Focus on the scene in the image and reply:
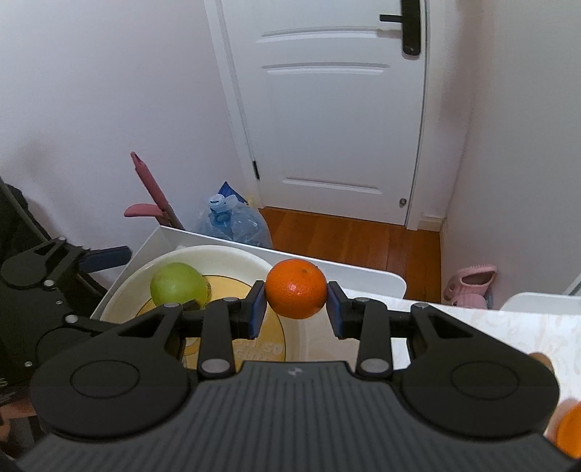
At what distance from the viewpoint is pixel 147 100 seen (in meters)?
0.699

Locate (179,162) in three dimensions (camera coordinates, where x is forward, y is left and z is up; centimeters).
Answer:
(91.3, 41.9, 22.8)

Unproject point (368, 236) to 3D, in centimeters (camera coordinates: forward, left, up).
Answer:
(128.9, -36.4, -5.5)

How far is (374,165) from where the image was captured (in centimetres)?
110.8

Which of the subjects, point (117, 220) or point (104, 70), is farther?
point (117, 220)

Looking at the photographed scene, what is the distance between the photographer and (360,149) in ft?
3.541

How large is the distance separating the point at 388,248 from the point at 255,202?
74.5 cm

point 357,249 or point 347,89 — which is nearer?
point 347,89

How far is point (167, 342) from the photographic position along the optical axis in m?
0.066

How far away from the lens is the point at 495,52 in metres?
0.481

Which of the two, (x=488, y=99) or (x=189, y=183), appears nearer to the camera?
(x=488, y=99)

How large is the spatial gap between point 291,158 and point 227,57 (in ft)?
1.791

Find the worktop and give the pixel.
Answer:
(526, 326)

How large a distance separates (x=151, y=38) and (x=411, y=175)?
1.132 metres

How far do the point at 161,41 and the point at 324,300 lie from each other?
0.953 metres

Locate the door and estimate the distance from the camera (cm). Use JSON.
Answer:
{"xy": [337, 108], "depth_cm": 98.4}

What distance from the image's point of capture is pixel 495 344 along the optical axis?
0.178 feet

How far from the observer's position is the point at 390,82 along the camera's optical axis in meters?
0.835

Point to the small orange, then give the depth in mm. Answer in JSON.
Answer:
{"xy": [296, 287], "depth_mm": 128}

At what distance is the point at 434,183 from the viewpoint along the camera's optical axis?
1065 mm
